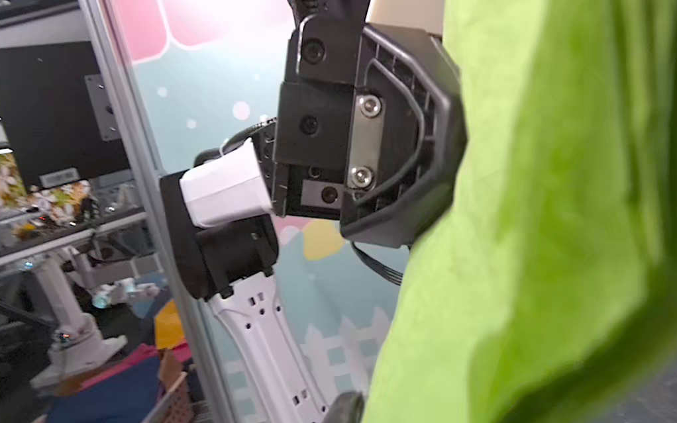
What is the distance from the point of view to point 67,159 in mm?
893

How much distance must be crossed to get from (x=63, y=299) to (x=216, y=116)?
0.774m

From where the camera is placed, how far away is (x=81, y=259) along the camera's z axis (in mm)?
944

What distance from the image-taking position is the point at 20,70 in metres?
0.832

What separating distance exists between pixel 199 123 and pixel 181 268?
0.360m

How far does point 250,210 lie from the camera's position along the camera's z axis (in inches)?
15.34

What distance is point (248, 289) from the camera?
0.491 metres

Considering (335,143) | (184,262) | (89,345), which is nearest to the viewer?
(335,143)

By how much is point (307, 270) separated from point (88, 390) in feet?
1.512

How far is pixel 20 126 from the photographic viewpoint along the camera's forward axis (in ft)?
2.781

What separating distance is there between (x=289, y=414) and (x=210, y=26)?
0.556 metres

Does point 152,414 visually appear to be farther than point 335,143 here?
Yes

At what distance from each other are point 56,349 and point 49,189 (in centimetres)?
57.9

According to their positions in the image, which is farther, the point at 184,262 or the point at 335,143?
the point at 184,262

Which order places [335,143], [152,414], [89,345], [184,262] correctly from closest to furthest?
1. [335,143]
2. [184,262]
3. [152,414]
4. [89,345]

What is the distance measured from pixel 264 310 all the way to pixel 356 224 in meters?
0.378

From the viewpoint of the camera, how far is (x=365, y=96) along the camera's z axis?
0.139 metres

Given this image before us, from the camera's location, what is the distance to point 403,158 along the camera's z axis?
0.436 ft

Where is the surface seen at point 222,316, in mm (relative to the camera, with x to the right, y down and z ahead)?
(-108, 95, 485)

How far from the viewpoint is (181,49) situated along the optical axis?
0.754 metres

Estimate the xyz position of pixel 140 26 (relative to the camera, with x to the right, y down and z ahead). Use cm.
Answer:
(-30.2, -27.8, 75.5)

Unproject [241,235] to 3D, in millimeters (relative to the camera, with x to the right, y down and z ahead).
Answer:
(-93, 21, 486)
